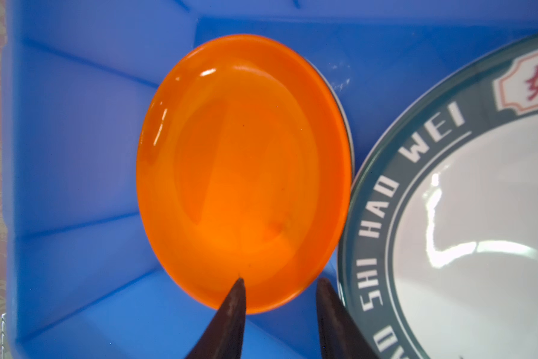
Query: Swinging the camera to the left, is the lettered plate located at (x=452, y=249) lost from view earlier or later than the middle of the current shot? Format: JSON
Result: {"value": "earlier"}
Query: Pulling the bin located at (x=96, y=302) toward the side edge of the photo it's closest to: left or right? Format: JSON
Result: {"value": "left"}
